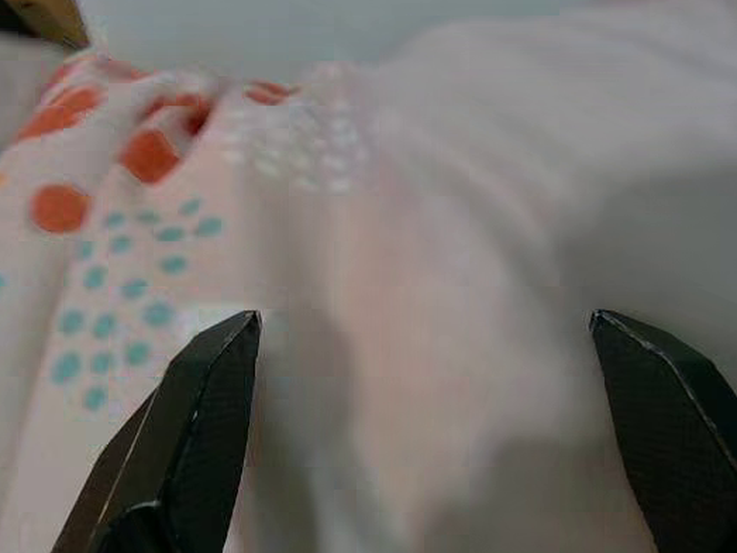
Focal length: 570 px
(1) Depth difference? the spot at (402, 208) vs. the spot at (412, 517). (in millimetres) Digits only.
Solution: 40
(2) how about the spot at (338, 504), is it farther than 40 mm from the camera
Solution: yes
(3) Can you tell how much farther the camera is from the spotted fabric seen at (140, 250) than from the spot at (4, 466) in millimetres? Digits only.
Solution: 27
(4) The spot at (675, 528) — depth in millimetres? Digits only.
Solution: 81
